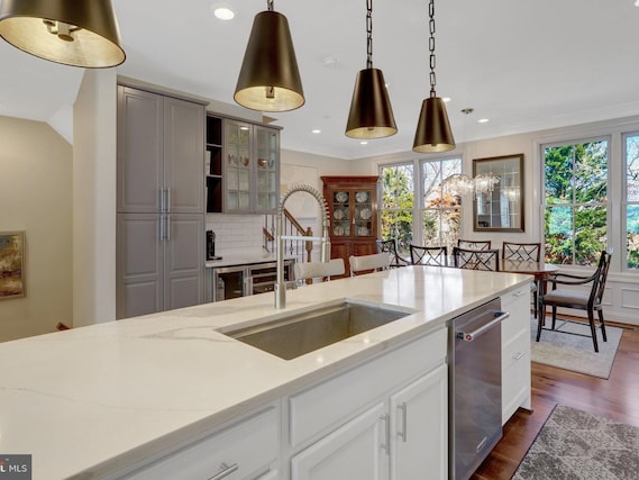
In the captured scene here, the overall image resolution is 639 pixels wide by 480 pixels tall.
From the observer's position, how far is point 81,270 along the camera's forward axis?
329 centimetres

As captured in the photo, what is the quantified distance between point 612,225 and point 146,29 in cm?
559

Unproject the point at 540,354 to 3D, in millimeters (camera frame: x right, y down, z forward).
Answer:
(2187, 1134, 3569)

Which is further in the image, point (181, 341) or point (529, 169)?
point (529, 169)

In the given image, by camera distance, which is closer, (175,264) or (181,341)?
(181,341)

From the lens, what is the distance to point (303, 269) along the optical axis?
2044 mm

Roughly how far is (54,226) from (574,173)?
6.75 m

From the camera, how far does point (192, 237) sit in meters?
3.59

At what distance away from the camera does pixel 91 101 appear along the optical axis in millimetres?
3037

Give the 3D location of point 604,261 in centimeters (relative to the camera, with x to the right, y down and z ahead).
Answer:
(285, 21, 362)

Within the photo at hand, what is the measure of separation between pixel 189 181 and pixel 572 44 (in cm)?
356

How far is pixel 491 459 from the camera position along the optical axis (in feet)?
6.67

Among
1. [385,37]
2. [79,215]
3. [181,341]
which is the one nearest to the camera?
[181,341]

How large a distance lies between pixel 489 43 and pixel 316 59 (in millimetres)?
1408

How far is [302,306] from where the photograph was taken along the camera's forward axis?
1619mm

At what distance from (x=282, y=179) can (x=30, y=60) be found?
150 inches

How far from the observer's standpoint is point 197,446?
71 centimetres

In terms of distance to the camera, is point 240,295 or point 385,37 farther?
point 240,295

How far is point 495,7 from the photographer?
2398mm

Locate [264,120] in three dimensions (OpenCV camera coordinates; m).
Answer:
(-0.76, -1.64, 4.91)

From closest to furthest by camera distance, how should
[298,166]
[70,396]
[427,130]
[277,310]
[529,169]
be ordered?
[70,396]
[277,310]
[427,130]
[529,169]
[298,166]

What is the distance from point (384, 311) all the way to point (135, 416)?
119 cm

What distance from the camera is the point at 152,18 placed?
246cm
